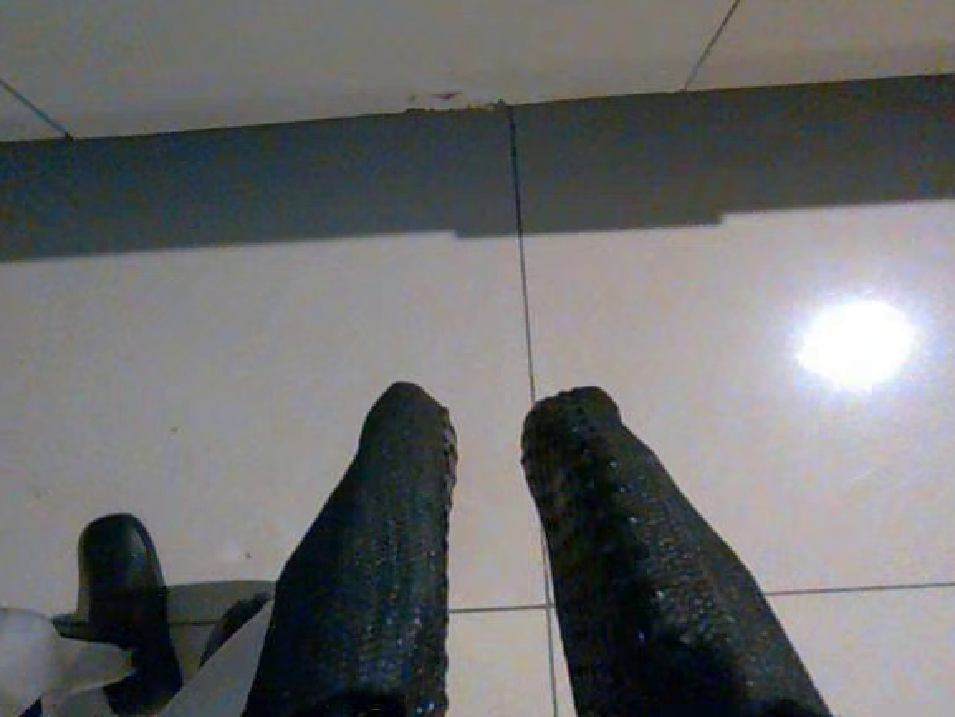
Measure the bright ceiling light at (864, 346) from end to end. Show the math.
Physical size ≈ 9.6 cm
Edges: (815, 318), (900, 366)
Size in pixels = √((900 - 815)² + (366 - 318)²) = 98 px
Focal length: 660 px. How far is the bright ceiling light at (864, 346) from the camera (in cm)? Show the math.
Depth = focal length × physical size / size in pixels = 660 × 9.6 / 98 = 64.7 cm
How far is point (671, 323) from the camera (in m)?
0.672
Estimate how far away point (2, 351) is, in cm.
68.9
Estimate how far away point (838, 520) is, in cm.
64.5
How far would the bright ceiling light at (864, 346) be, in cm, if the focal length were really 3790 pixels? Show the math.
Depth = focal length × physical size / size in pixels = 3790 × 9.6 / 98 = 371.3 cm
